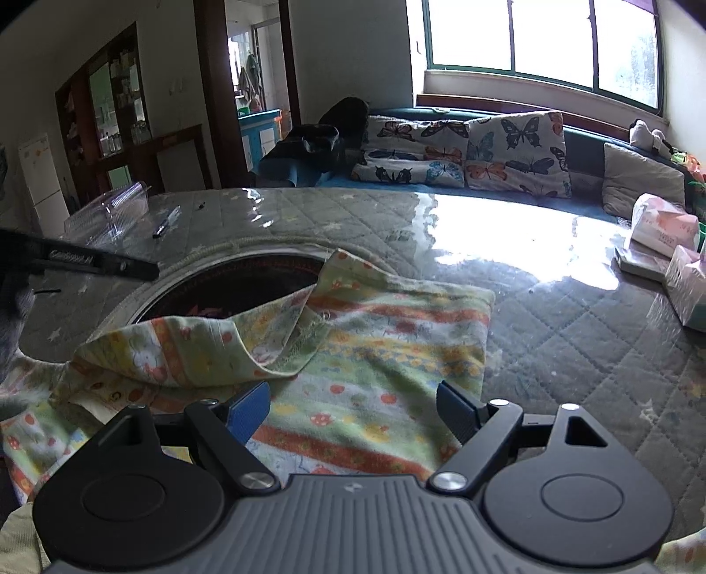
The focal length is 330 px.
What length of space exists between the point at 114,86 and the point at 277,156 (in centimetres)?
291.2

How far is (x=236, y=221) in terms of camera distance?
0.45 metres

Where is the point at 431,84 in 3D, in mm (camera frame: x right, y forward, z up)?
(605, 2040, 1690)

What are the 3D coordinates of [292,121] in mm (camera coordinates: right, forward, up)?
(-417, 2010, 1291)

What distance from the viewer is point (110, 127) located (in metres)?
3.25

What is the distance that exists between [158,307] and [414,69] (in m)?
2.13

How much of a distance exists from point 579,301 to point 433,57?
267.8 centimetres

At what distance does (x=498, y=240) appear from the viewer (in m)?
0.34

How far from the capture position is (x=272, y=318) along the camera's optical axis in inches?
9.62

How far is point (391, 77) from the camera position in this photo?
163.4cm

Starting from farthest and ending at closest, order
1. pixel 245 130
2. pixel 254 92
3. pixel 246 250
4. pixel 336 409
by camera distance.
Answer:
pixel 254 92 > pixel 245 130 > pixel 246 250 > pixel 336 409

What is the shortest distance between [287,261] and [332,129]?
1.34 meters

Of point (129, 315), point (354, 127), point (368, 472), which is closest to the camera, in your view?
point (368, 472)

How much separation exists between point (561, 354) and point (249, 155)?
3393mm

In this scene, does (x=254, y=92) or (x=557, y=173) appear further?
(x=254, y=92)

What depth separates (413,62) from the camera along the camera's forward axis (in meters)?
1.60

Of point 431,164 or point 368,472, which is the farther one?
point 431,164

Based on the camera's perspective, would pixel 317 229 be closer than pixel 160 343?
No

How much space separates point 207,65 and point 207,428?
2870 mm

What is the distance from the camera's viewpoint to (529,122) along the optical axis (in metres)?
1.34

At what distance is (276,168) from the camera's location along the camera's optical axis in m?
1.37

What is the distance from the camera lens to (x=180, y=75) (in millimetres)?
1976

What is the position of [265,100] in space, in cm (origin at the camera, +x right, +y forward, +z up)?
(-112.1, 354.9, 265.6)
